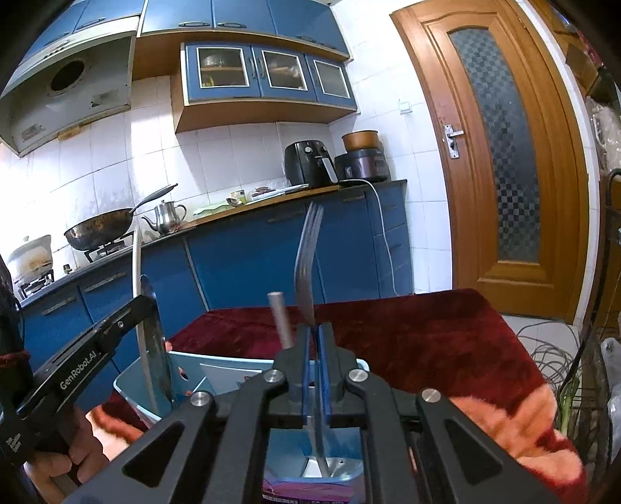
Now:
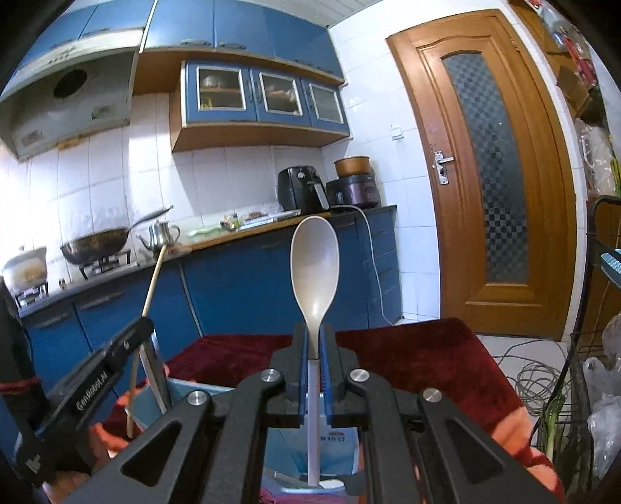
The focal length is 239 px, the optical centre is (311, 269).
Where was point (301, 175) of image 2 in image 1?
[308, 149]
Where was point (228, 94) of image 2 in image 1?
[230, 72]
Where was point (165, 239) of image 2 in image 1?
[171, 218]
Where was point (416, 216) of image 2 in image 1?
[426, 190]
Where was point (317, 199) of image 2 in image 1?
[325, 173]
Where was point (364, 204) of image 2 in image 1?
[373, 178]
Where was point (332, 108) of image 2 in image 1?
[338, 83]
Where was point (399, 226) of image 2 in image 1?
[409, 201]
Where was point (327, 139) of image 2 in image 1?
[334, 114]
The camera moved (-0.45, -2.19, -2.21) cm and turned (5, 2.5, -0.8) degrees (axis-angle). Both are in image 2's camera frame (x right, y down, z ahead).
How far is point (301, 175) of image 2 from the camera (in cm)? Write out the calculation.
Match in image 1: (308, 149)
Lens distortion: too large to triangulate
Depth: about 116.7 cm
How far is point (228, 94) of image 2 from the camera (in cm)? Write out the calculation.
Match in image 1: (230, 72)
Lens distortion: too large to triangulate
Depth: about 87.3 cm
